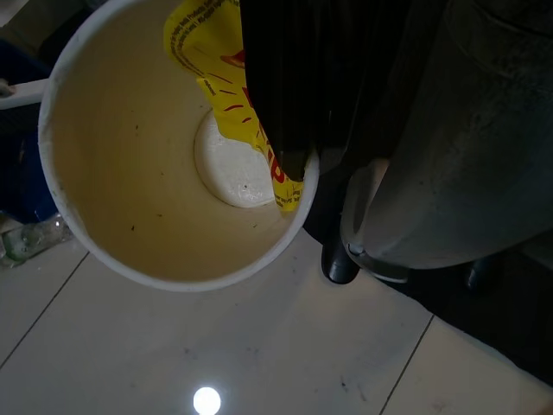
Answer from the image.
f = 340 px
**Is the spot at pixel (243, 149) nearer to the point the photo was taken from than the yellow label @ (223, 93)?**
No

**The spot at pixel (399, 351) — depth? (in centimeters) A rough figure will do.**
58 cm

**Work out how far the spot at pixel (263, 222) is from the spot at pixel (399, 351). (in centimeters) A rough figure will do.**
53 cm

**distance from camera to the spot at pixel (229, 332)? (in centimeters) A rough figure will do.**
61 cm

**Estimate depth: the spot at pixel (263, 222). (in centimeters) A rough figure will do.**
15 cm

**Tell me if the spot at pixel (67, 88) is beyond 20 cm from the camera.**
No

